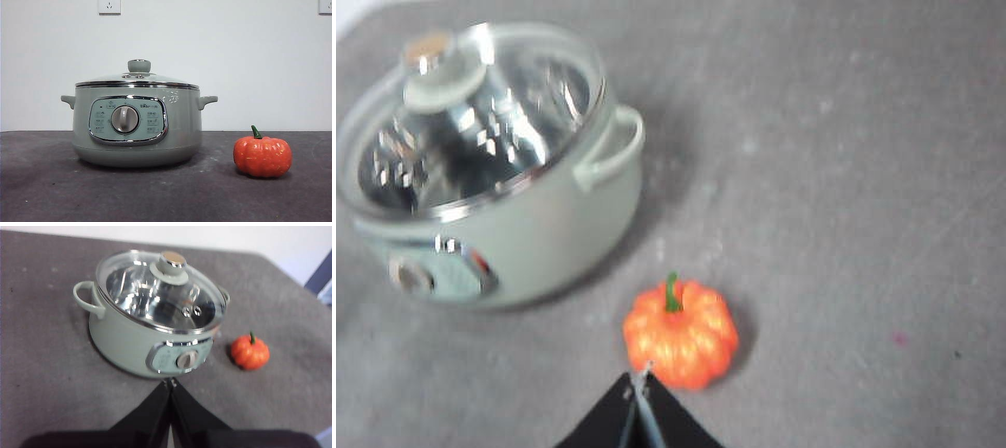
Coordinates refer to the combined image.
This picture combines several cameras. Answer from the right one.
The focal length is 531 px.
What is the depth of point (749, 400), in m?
0.384
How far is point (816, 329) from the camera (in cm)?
40.1
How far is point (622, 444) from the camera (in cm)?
9.6
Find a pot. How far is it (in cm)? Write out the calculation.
Pixel: (504, 255)
Edge pixels: (371, 249), (607, 78)
Size in pixels = sqrt((607 - 371)**2 + (249 - 78)**2) = 291 px
Real size ~ 22.4 cm
Distance = focal length * real size / size in pixels = 531 * 22.4 / 291 = 40.9 cm
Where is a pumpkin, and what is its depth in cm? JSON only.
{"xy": [681, 332], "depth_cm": 36.7}
